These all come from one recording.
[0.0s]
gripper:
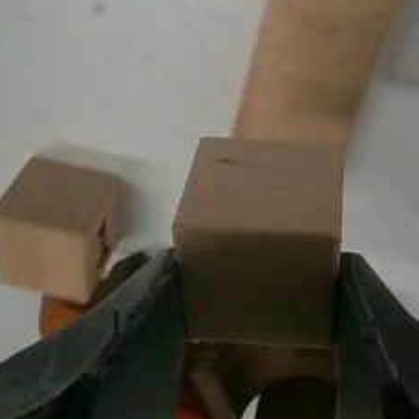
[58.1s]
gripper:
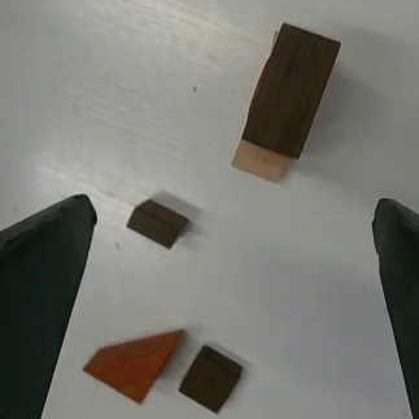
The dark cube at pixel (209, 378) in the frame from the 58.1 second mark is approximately 3.2 centimeters in width.
